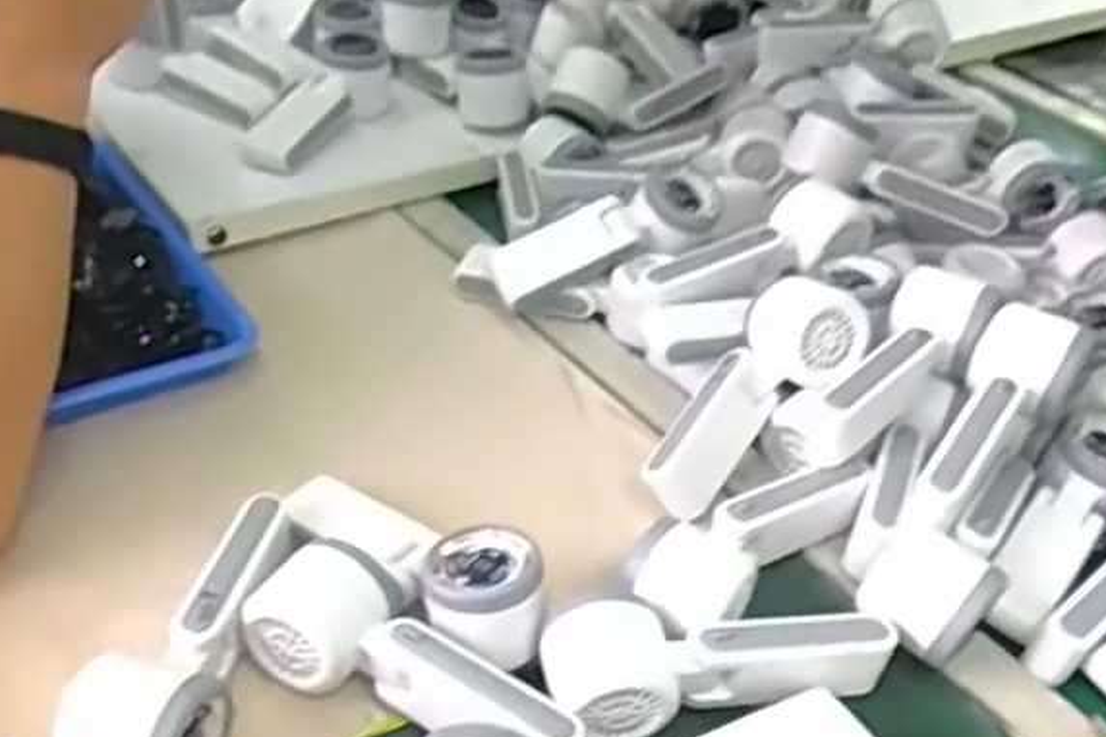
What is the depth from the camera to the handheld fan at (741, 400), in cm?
63.7
